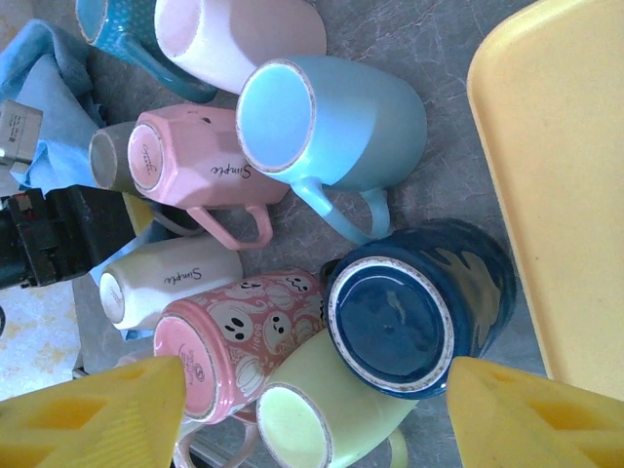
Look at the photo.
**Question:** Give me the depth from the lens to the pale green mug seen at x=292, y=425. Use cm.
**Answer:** I'd estimate 21.7 cm.

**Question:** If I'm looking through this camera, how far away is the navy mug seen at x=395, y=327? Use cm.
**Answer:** 19.1 cm or so.

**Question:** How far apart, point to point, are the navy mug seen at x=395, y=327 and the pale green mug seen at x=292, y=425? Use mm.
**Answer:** Straight line: 87 mm.

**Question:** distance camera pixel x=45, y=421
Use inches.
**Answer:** That's 2.6 in.

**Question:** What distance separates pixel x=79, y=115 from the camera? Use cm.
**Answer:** 42.8 cm or so.

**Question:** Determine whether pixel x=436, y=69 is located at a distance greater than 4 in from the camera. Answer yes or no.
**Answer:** Yes

